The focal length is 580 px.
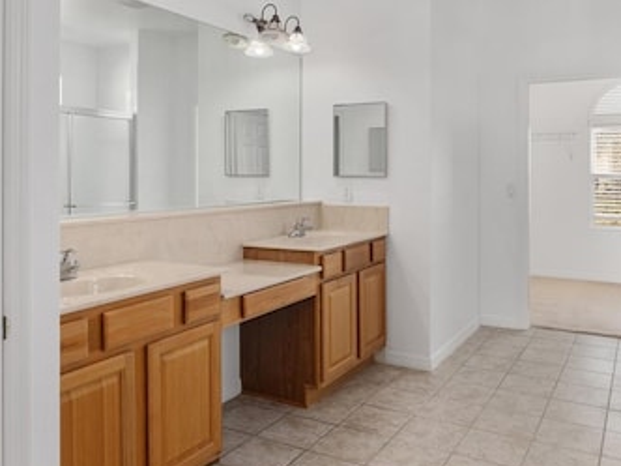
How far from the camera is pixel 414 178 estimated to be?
3.86m

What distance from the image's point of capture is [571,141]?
679 centimetres

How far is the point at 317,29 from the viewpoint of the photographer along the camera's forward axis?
407 centimetres

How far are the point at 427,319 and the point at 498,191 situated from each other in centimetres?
150

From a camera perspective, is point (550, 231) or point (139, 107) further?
point (550, 231)

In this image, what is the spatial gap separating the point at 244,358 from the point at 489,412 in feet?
4.70

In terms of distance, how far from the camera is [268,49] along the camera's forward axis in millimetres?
3761

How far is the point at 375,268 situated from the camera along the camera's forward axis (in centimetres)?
387

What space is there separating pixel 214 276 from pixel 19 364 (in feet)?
3.35

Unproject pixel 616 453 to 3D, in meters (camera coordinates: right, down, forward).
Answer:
(1.43, 1.02, 2.78)

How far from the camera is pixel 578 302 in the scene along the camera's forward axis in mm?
5757

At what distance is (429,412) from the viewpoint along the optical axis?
3.28 meters

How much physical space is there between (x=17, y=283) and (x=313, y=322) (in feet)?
6.46

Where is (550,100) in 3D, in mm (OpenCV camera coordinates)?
(2942, -1629, 6863)

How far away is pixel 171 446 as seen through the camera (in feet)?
7.78

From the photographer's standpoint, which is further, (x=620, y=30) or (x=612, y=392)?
(x=620, y=30)

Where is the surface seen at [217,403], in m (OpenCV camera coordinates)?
(-0.39, 0.72, 2.61)

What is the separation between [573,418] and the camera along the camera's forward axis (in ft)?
10.4

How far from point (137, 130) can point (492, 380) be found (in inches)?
103

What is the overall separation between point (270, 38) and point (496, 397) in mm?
2574

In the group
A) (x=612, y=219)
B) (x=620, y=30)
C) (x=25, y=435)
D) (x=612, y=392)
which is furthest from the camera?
(x=612, y=219)

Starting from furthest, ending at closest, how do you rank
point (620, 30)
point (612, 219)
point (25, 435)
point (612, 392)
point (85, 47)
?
1. point (612, 219)
2. point (620, 30)
3. point (612, 392)
4. point (85, 47)
5. point (25, 435)
